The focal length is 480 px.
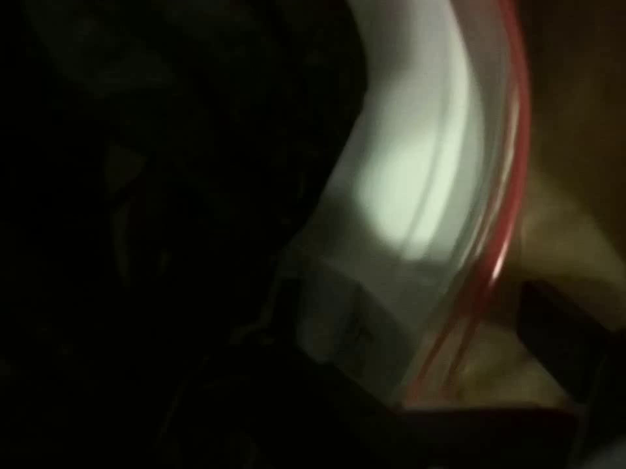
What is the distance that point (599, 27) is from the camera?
0.147m

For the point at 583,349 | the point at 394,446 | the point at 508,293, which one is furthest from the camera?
the point at 508,293

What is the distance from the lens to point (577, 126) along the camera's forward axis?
0.154 meters

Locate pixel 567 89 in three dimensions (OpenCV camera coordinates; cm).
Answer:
(8.3, -4.7, 15.3)

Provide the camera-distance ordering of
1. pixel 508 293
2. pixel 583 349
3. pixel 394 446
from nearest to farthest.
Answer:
pixel 394 446 < pixel 583 349 < pixel 508 293

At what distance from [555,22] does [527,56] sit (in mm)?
12

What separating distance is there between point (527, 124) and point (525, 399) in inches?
3.73

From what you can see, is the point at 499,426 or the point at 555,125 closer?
the point at 499,426

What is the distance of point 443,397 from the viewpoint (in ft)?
0.565

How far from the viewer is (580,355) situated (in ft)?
0.416

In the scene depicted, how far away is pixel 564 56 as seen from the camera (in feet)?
0.498

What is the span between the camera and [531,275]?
16.0 cm

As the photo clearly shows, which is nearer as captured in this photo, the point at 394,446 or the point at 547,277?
the point at 394,446

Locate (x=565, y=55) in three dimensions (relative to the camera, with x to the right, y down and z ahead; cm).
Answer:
(8.1, -5.8, 15.2)

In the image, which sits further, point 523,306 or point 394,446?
point 523,306

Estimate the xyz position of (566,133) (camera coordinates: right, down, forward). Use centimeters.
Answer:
(8.3, -3.3, 15.5)

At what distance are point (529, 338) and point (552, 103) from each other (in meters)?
0.078

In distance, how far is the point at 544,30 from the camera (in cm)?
15.2

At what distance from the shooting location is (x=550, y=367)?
14.1 centimetres

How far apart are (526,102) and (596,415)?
0.107 m

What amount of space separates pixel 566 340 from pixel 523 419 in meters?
0.052

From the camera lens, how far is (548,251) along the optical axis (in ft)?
0.520

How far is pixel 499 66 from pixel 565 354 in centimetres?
9.0
